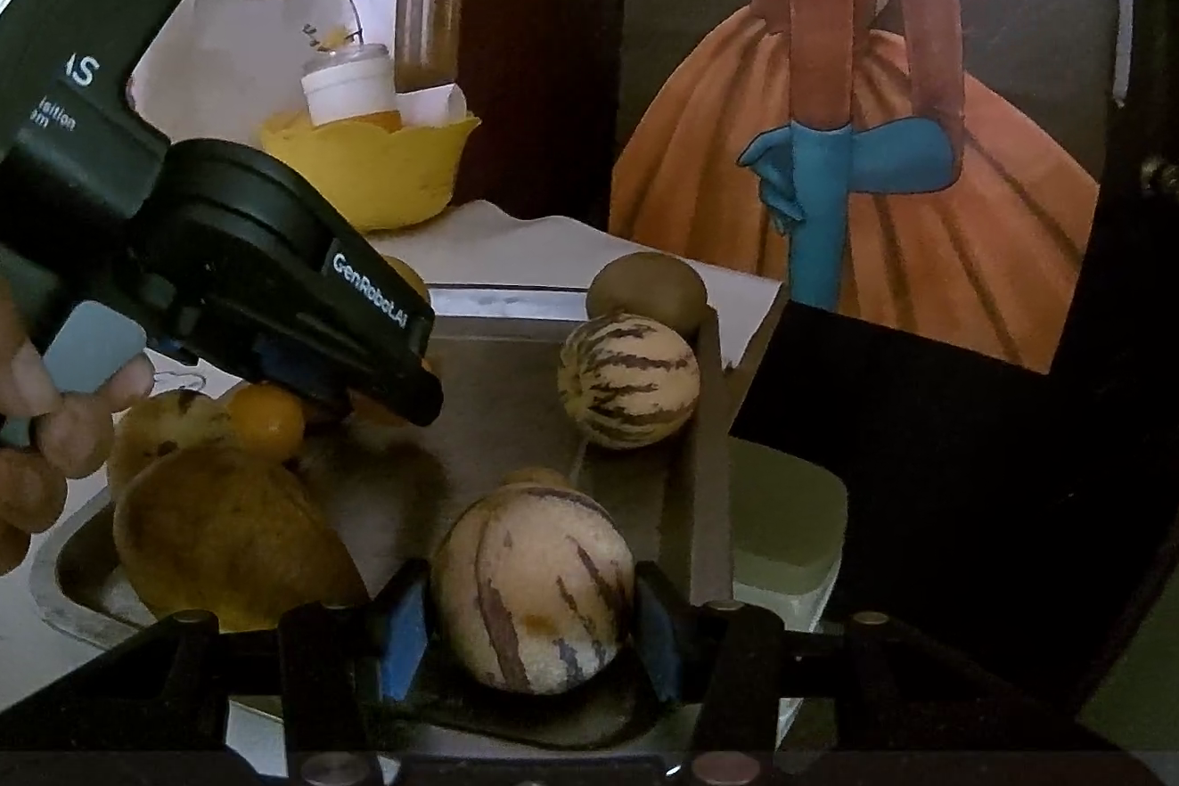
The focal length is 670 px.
Input: To get to the yellow bowl located at [382, 179], does the metal tray located at [392, 488] need to travel up or down in the frame?
Output: Up.
Input: is a 2 centimetres opening between the fingers wide enough for the stripy melon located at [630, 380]?
Output: No.
Input: When the orange fruit located at [268, 416] is moved over to the yellow bowl located at [382, 179], does it end up farther from the camera or closer to it?
Output: Farther.
Input: Taking the orange fruit located at [268, 416] as the reference point, is the stripy melon to the right or to the left in the picture?
Output: Right.
Input: For the yellow bowl located at [382, 179] to reach the stripy melon, which depth direction relative to the camera is needed: farther or closer?
Output: Closer.
Input: Given the metal tray located at [392, 488], is the stripy melon left or right of it in the image?
Output: Right.
